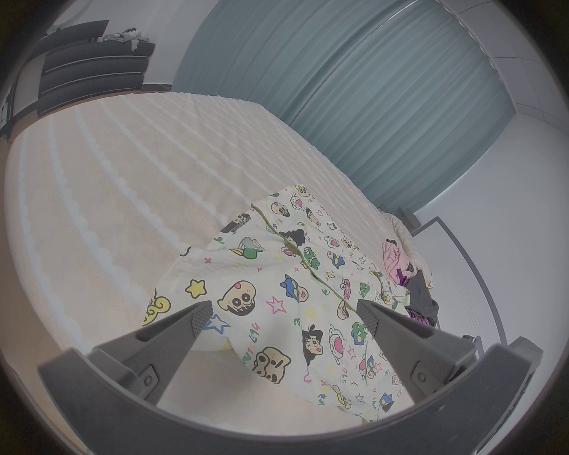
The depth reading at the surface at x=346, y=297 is 285 mm.
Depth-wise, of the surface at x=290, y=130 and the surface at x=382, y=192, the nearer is the surface at x=290, y=130.
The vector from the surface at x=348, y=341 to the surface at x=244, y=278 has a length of 217 mm.
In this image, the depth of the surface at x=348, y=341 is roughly 222 mm.
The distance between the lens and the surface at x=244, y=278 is 184 mm.
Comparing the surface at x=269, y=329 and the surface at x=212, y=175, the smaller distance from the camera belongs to the surface at x=269, y=329.
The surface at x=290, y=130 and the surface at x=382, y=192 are 1171 mm apart.
